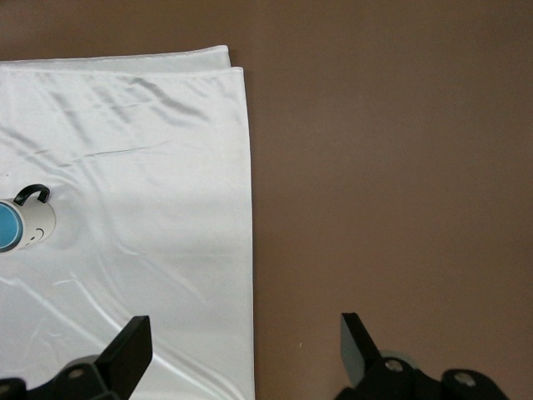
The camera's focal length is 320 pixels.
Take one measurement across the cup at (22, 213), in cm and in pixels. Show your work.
Actual size ≈ 9.5 cm
Edges: (18, 193), (30, 245)
Size in pixels = √((30 - 18)² + (245 - 193)²) = 53 px
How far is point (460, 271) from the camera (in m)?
0.614
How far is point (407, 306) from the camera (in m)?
0.624
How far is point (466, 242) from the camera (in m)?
0.607
